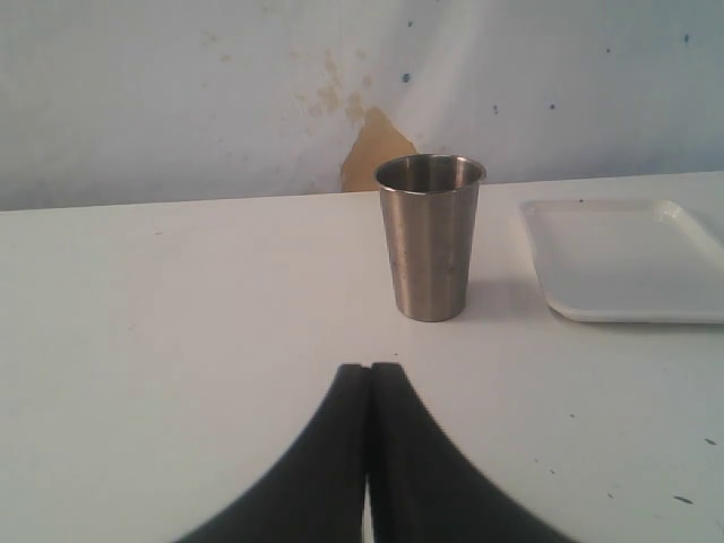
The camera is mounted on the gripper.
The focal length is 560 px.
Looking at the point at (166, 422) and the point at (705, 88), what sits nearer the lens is the point at (166, 422).
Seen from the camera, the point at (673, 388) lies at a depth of 39 cm.
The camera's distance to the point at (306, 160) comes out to 77 cm.
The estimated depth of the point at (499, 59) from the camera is 70 cm.
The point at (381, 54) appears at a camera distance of 70 cm.
